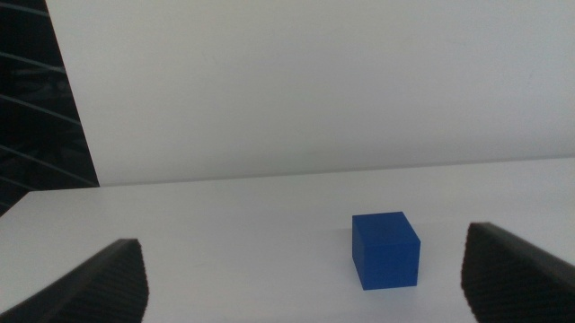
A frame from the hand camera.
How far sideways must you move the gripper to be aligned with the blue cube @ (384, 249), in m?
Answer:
From here, 0.080 m right.
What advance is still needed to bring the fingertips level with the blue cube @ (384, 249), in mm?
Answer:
200 mm more.
